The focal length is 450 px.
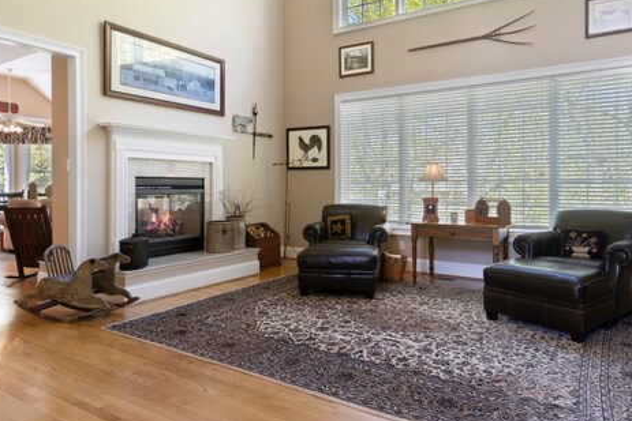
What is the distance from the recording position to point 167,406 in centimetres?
224

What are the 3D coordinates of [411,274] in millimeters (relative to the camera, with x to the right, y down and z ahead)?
(1137, 752, 5304)

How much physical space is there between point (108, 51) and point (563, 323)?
4.54 meters

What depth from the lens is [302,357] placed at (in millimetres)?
2821

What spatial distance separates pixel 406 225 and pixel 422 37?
2289 mm

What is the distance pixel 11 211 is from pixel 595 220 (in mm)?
5802

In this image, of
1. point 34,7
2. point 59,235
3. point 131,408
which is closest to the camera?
point 131,408

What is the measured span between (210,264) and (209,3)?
313 centimetres

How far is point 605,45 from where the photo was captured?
4.17 metres

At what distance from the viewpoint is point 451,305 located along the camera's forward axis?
389cm

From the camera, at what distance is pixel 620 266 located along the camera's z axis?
10.3ft

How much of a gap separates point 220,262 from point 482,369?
322 centimetres

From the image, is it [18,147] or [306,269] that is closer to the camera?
[306,269]

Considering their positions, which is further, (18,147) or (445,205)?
(18,147)

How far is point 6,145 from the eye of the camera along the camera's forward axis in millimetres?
9979

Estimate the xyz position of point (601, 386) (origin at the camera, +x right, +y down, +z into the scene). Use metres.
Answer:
(1.50, 0.92, 2.35)

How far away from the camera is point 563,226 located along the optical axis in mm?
4038

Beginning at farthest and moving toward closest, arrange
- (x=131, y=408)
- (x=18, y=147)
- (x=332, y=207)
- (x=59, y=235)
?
1. (x=18, y=147)
2. (x=332, y=207)
3. (x=59, y=235)
4. (x=131, y=408)

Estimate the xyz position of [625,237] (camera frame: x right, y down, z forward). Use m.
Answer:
(2.63, 0.23, 3.73)

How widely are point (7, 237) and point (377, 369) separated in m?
6.91

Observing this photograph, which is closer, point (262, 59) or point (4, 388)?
point (4, 388)

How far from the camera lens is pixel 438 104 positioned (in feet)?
17.0

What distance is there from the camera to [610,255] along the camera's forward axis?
3168mm
